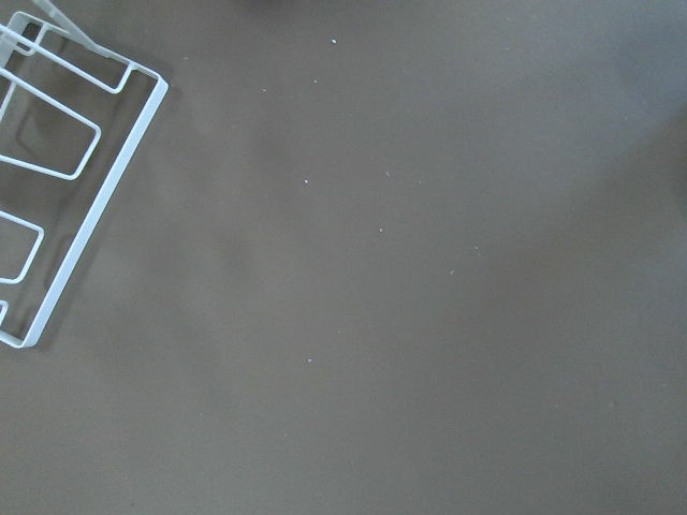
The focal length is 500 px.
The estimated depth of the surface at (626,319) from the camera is 36.4 cm.
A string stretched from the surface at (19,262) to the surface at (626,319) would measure 46.1 cm.
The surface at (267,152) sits 38.8 cm from the camera.
